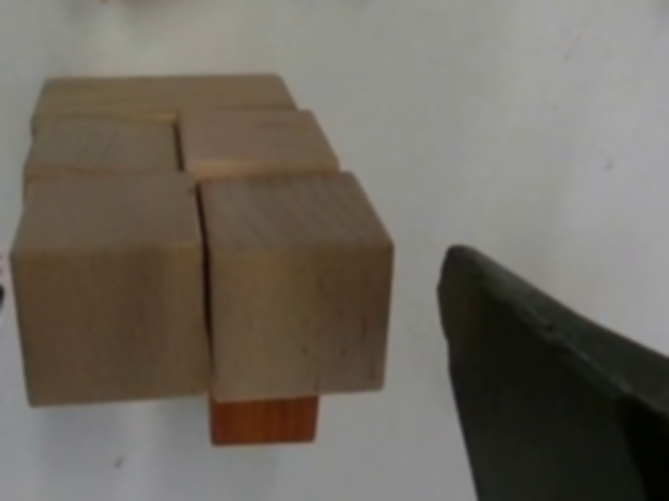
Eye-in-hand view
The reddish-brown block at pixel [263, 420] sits 24.0 cm from the camera.
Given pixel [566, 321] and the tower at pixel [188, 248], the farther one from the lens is the tower at pixel [188, 248].
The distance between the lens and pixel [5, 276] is 21.6 cm.
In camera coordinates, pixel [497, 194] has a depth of 24.3 cm.
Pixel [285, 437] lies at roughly 24.5 cm from the camera.
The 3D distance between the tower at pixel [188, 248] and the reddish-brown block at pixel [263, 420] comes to 11.8 cm.
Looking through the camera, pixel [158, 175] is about 15.4 cm away.
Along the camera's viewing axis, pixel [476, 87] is 22.6 cm out.
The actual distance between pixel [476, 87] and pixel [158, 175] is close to 10.5 cm.
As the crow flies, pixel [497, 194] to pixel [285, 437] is 9.1 cm.
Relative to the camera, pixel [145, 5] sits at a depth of 19.7 cm.
